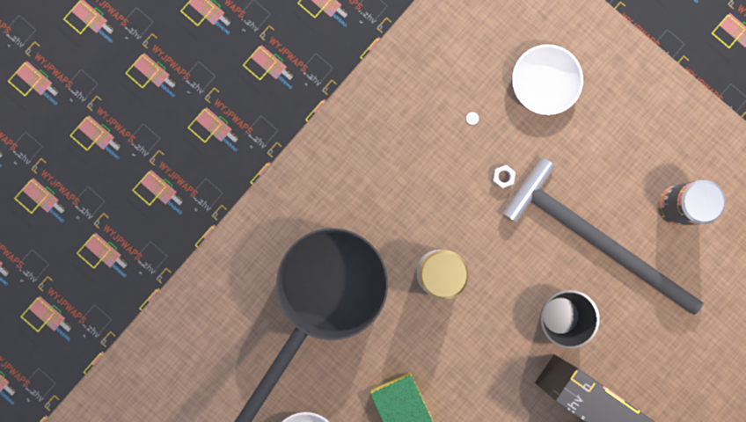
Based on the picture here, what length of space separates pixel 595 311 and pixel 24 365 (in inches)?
55.27

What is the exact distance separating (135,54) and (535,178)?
1.15m

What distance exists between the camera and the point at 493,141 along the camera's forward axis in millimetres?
1512

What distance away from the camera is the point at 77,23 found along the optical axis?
87.40 inches

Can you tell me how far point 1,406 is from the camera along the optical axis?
218.6 cm

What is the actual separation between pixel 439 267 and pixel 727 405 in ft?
1.75

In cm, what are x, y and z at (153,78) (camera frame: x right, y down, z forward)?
(-52.2, -31.5, 221.5)

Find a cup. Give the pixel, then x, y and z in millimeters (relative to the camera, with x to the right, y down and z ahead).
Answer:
[570,319], at (318, 175, 1497)

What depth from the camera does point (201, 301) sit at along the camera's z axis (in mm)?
1502

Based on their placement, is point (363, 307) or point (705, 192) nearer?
point (705, 192)

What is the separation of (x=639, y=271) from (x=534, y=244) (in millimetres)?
169

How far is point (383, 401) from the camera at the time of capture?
146.4 cm

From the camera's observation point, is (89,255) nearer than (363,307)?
No

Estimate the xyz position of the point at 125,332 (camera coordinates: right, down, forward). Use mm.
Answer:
(-399, 196, 1500)

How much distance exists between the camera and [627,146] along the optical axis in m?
1.51

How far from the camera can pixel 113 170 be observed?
7.239 ft

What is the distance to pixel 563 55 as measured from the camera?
149.6cm

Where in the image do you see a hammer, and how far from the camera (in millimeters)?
(593, 235), 1481 millimeters

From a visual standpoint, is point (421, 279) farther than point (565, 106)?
No
